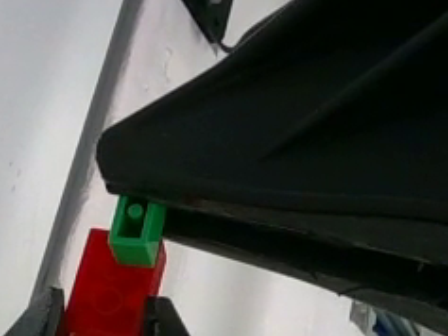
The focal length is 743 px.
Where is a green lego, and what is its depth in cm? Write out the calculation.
Pixel: (136, 229)
Edges: (128, 266), (144, 201)
Apparent size = √((144 - 128)² + (266 - 201)²) = 67 px
True size ≈ 1.3 cm
Distance = focal length · true size / apparent size = 743 · 1.3 / 67 = 14.4 cm
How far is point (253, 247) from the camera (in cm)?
14.7
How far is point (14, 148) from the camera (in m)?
0.329
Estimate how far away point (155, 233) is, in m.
0.148
